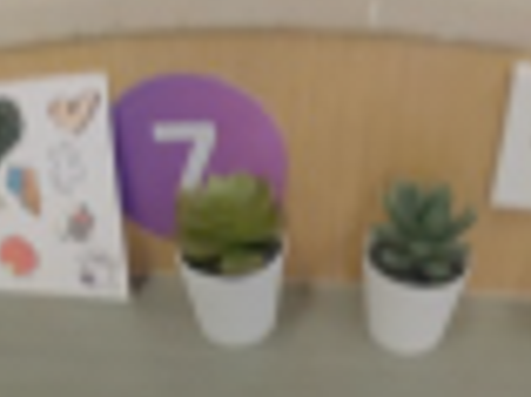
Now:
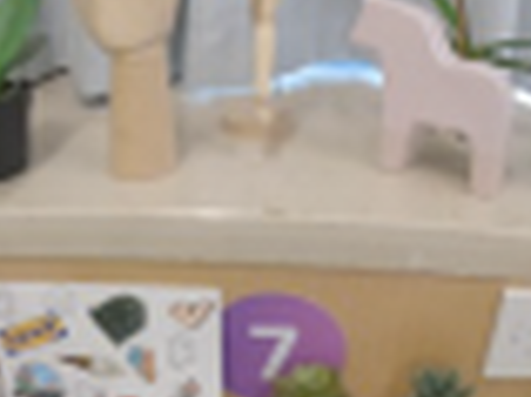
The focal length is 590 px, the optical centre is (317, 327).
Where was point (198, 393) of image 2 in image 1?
[92, 226]
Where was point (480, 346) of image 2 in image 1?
[486, 158]
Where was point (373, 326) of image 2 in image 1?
[323, 120]
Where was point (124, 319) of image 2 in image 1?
out of view
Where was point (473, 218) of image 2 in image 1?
out of view
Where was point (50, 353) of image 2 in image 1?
out of view
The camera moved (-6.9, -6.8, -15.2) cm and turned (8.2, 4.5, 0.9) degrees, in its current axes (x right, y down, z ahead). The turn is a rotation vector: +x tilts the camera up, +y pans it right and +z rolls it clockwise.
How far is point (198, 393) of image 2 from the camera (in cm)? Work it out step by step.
Same point in image 1: (92, 226)
Lens distortion: too large to triangulate
Depth by eye ≈ 49.9 cm
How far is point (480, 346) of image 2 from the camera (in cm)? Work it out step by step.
Same point in image 1: (486, 158)
Lens distortion: too large to triangulate
Depth by eye ≈ 48.9 cm
